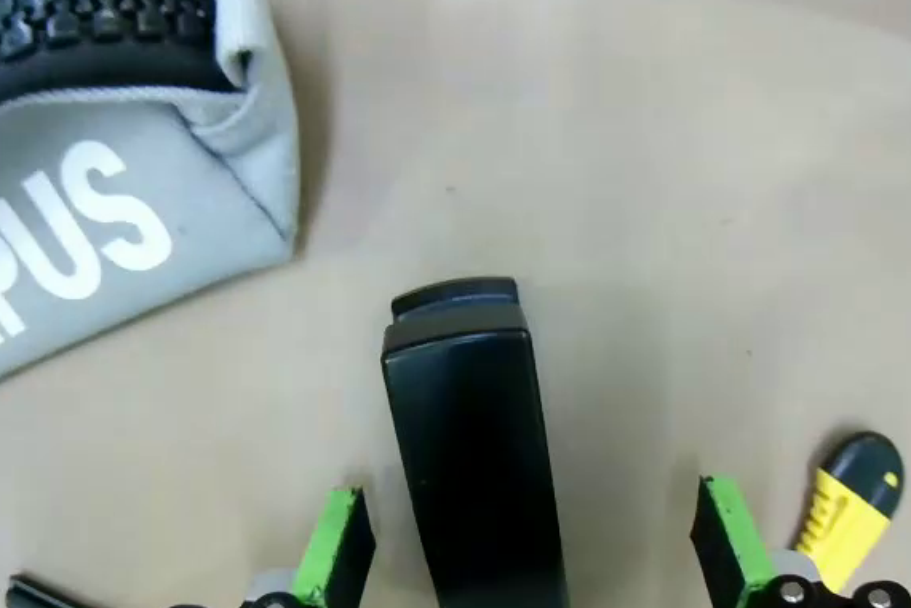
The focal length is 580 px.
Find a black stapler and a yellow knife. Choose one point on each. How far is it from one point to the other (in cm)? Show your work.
Black stapler: at (473, 480), depth ≈ 11.2 cm
Yellow knife: at (849, 508), depth ≈ 15.1 cm
Difference in the image plane ≈ 11.4 cm
Depth difference = 15.1 - 11.2 = 3.9 cm
Straight-line distance = √(difference in the image plane² + depth difference²) = √(11.4² + 3.9²) = 12.0 cm
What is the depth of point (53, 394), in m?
0.148
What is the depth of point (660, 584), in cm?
16.4
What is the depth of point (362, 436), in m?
0.154
